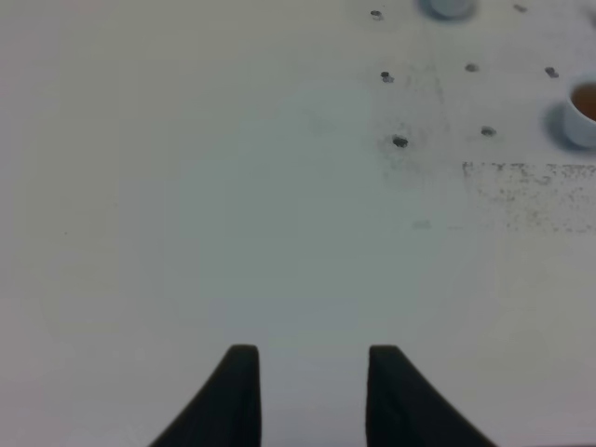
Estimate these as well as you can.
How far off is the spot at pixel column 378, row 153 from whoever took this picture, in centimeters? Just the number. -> 42.2
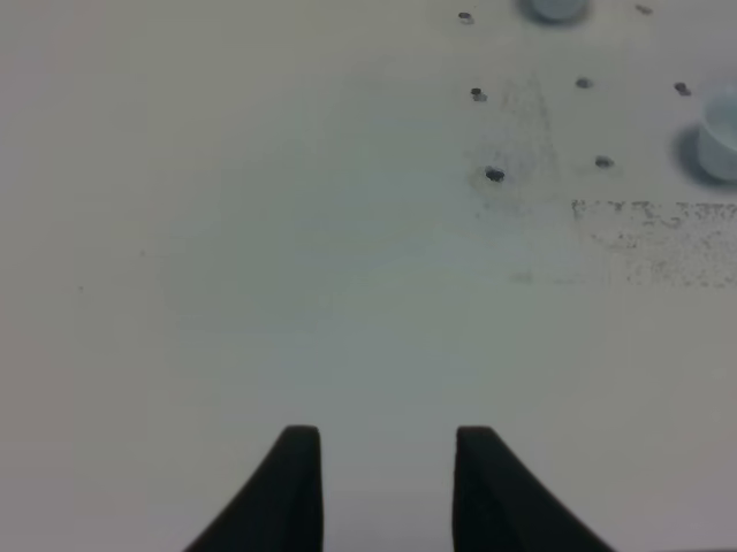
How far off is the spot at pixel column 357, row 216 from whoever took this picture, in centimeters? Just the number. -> 40.8
